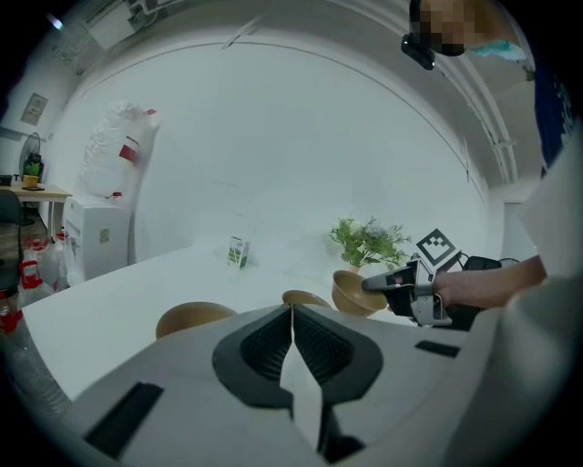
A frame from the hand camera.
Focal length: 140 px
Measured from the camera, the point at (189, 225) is 0.535m away.
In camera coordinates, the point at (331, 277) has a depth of 0.638m.
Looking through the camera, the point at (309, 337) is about 0.082m away.
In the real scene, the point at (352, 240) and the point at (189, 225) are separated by 0.690m, point to point.
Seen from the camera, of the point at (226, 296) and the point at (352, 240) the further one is the point at (352, 240).
